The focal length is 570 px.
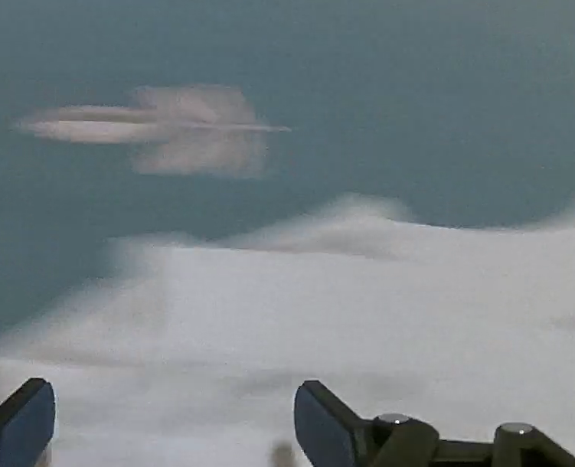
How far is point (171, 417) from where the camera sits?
0.540 ft

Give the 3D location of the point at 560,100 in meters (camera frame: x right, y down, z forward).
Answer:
(0.200, -0.095, 0.372)

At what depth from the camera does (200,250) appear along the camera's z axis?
211 millimetres

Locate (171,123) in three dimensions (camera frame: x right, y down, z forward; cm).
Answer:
(-5.8, -5.7, 28.6)

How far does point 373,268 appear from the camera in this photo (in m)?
0.226

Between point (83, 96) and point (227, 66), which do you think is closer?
point (83, 96)

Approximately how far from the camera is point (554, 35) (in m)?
0.455

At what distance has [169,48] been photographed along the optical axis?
33.6 centimetres

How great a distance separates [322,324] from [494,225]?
0.388ft

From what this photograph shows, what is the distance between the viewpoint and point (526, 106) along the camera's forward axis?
14.03 inches

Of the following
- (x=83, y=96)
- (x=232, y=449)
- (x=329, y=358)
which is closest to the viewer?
(x=232, y=449)

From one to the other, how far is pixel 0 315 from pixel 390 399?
0.147 meters

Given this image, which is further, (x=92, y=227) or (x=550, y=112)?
(x=550, y=112)

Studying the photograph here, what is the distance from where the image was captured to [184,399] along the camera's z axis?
0.170 meters

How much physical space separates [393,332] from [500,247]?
77 millimetres

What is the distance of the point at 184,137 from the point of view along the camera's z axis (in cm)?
28.0

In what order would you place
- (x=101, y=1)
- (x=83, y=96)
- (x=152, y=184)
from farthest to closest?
(x=101, y=1), (x=83, y=96), (x=152, y=184)

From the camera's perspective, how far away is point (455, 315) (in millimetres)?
216

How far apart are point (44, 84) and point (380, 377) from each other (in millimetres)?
241

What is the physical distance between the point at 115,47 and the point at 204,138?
0.347 feet

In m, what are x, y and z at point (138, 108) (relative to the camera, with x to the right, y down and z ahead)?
(-0.077, -0.067, 0.291)

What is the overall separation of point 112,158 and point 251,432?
0.154 m

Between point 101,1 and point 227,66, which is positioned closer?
point 227,66
